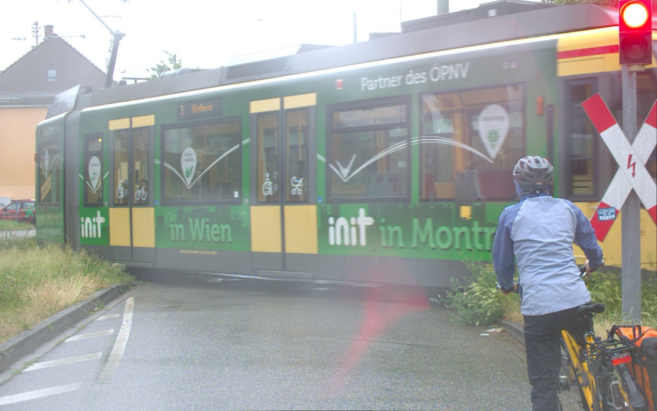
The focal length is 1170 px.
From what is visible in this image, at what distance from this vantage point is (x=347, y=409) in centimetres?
805

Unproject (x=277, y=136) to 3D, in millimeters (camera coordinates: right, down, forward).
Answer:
(-693, -912, 16682)

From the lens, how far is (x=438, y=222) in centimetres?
1349

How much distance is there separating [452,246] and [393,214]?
3.73 ft

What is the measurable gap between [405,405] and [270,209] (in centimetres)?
840

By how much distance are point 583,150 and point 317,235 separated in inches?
181

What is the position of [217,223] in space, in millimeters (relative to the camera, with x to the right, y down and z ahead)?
(-1615, 319, 17325)

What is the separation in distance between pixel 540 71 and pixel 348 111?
10.6ft

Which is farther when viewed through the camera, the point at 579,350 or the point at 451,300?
the point at 451,300

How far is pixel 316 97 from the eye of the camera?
15.4 metres

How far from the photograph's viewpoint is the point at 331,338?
455 inches

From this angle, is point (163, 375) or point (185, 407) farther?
point (163, 375)

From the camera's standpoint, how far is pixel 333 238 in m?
15.0

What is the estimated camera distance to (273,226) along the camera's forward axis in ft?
53.1

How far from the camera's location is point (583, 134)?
9.82 m

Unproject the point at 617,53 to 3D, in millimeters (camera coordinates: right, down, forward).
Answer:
(2918, -1468, 11758)

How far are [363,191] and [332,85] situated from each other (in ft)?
5.14

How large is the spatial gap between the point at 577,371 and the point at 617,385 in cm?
37

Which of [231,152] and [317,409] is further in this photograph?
[231,152]

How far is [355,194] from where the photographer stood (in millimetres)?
15569

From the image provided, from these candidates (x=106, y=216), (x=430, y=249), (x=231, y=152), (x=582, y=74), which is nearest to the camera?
(x=582, y=74)

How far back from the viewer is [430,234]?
13560mm

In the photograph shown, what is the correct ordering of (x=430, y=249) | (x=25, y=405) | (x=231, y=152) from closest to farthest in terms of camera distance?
(x=25, y=405) → (x=430, y=249) → (x=231, y=152)
